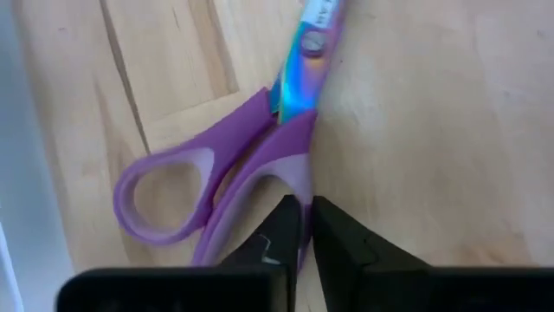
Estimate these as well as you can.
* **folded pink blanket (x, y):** No folded pink blanket in view.
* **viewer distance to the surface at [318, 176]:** 0.105 m.
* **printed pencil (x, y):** Printed pencil not found.
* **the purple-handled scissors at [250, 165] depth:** 0.102 m.
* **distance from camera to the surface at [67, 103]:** 0.113 m.
